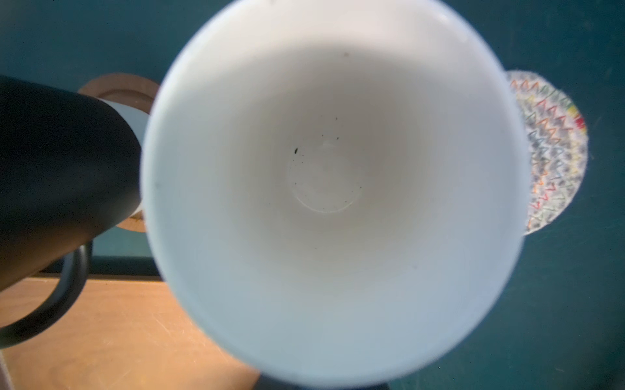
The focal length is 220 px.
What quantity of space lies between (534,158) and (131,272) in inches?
12.79

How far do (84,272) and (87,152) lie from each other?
0.077 metres

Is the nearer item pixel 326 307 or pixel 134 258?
pixel 326 307

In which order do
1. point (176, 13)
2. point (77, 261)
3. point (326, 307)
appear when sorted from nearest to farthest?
point (326, 307) → point (77, 261) → point (176, 13)

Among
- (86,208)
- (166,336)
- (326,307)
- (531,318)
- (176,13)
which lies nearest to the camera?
(326,307)

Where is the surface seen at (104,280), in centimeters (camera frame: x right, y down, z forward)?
(-18.3, 8.2, 19.1)

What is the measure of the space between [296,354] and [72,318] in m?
0.275

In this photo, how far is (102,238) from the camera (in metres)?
0.186

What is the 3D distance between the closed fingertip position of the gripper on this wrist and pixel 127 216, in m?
0.118

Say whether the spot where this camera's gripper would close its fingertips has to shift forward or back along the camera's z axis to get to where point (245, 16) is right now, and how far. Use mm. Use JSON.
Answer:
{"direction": "back", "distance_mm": 47}

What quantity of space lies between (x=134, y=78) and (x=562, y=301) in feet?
1.159

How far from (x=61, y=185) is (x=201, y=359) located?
0.193 metres

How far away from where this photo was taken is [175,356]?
20.2 centimetres

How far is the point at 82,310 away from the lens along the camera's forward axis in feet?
0.651

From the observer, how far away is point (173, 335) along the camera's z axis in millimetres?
198

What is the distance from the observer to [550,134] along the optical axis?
14.6cm

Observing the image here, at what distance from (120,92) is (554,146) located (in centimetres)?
30.0

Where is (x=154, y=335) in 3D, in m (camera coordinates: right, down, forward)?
(-0.145, 0.132, 0.199)

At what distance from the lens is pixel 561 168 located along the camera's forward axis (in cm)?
15.0

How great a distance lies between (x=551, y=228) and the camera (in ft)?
0.531

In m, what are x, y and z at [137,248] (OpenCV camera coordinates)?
(-0.150, 0.055, 0.186)

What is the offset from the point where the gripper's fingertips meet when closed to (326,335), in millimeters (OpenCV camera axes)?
(4, -13, -38)

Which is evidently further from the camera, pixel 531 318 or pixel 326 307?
pixel 531 318

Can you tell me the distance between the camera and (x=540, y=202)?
0.155 metres

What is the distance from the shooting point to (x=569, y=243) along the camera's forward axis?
16.3cm

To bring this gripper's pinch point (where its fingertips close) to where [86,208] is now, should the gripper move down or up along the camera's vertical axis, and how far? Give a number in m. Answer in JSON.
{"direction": "up", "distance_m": 0.039}

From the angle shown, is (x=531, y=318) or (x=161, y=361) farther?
(x=161, y=361)
